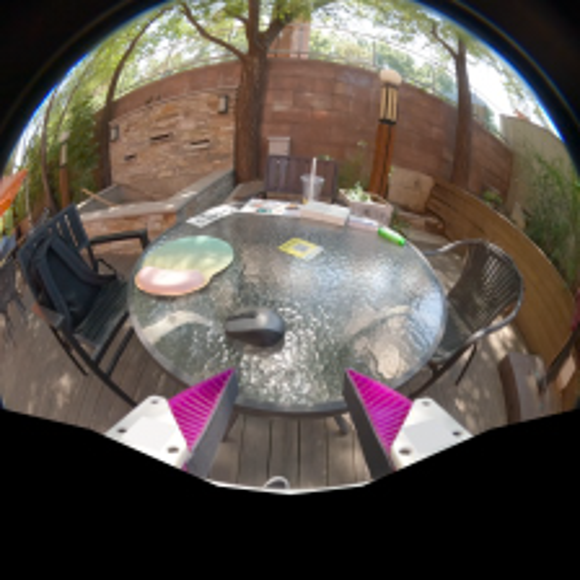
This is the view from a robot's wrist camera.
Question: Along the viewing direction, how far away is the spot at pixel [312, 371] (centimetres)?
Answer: I'd say 29.2 cm.

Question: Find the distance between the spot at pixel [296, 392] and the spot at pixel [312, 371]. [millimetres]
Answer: Estimated: 38 mm.

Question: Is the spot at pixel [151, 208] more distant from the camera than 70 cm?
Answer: Yes

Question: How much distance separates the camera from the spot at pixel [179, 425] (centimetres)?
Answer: 7.5 cm.

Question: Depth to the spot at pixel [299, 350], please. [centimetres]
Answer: Estimated at 31.8 cm.

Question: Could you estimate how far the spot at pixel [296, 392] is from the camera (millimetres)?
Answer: That's 266 mm.

